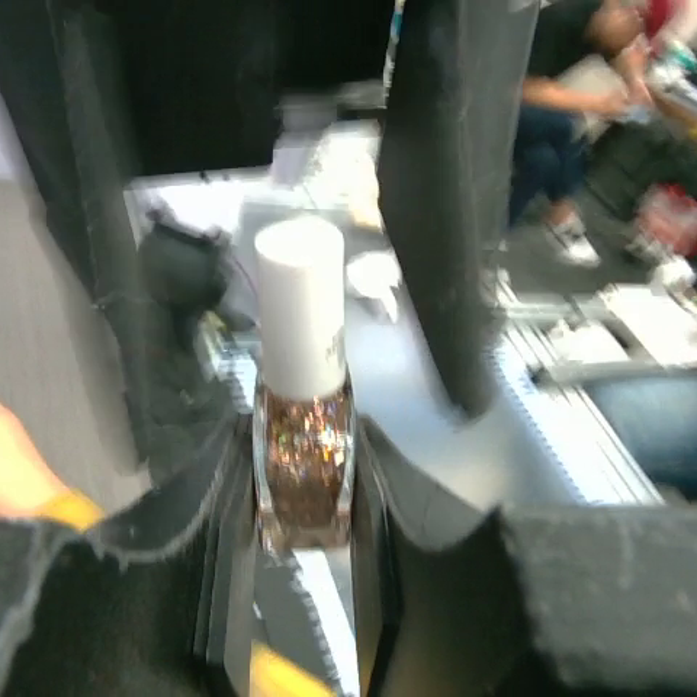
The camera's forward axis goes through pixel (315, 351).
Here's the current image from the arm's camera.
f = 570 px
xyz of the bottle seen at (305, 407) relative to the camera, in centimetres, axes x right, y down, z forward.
(-0.2, 1.1, 10.8)

